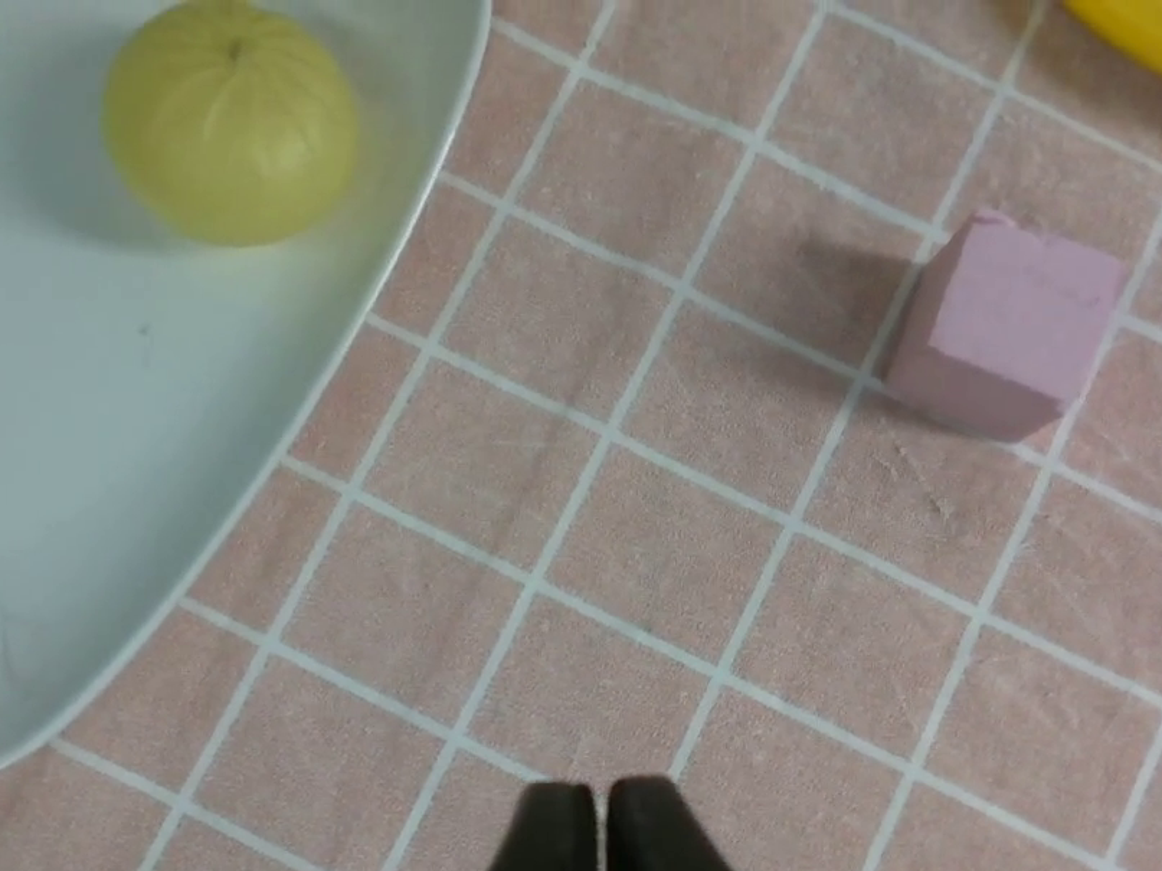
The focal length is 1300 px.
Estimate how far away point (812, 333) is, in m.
0.32
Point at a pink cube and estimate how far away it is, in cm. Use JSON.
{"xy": [1014, 304], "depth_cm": 28.6}
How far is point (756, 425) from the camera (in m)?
0.32
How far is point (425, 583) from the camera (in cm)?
31.0
